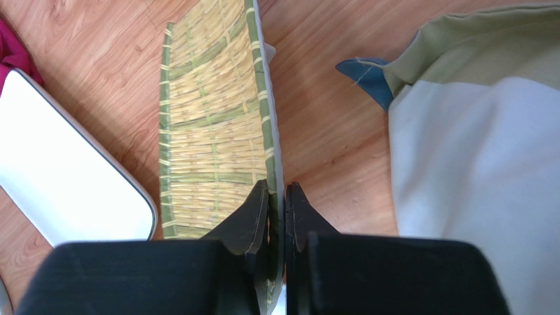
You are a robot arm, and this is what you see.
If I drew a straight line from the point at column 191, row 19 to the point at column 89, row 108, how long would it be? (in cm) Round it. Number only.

17

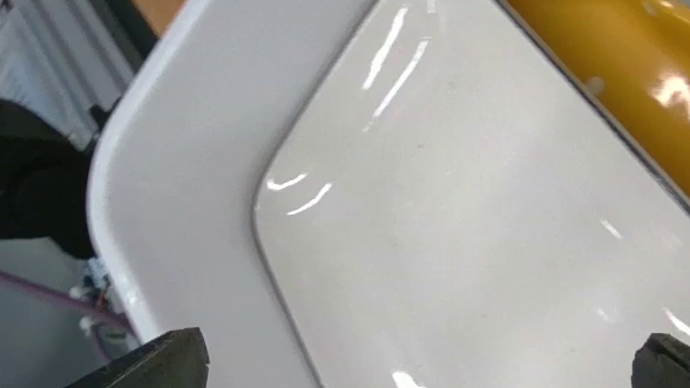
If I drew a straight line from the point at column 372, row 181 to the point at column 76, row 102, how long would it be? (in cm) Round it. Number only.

41

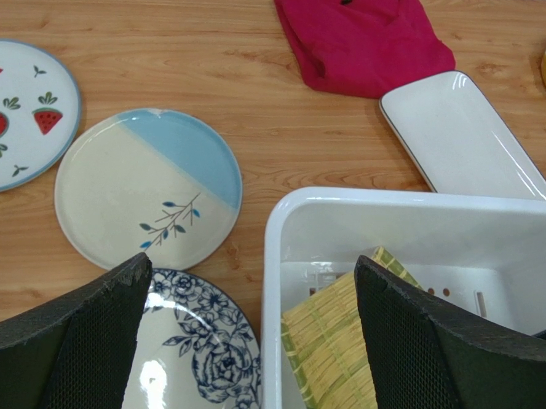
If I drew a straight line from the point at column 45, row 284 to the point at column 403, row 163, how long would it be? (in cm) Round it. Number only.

45

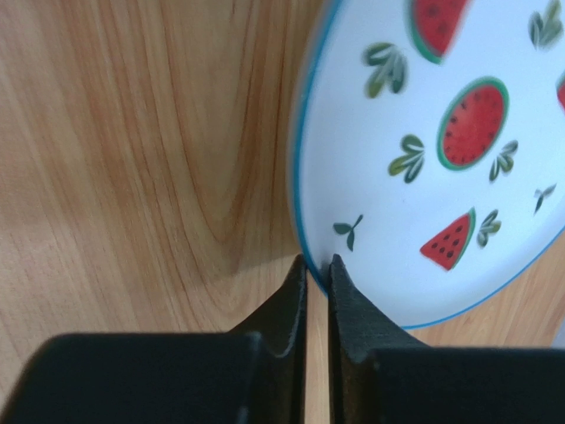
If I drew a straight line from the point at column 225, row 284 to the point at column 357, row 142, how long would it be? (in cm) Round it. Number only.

7

